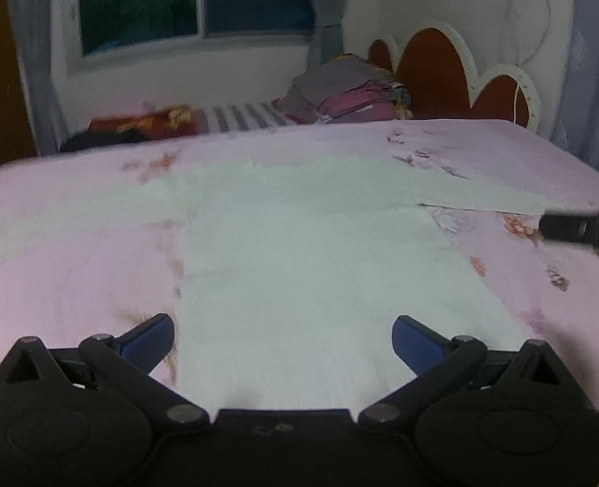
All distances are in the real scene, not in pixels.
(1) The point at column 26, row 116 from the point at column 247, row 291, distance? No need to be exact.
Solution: 222 centimetres
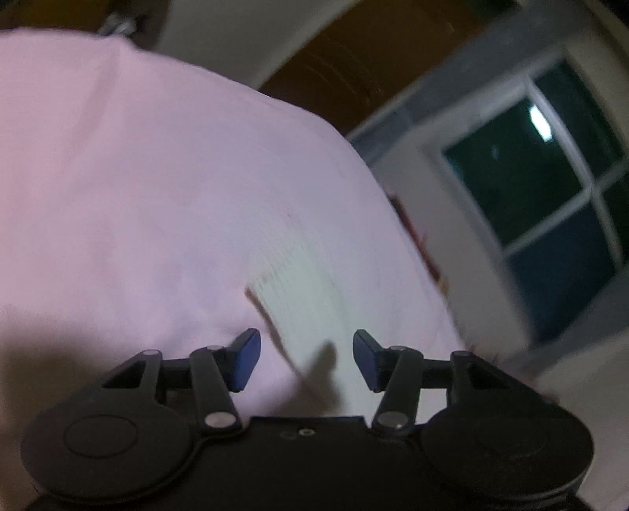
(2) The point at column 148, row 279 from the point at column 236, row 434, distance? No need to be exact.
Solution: 8 centimetres
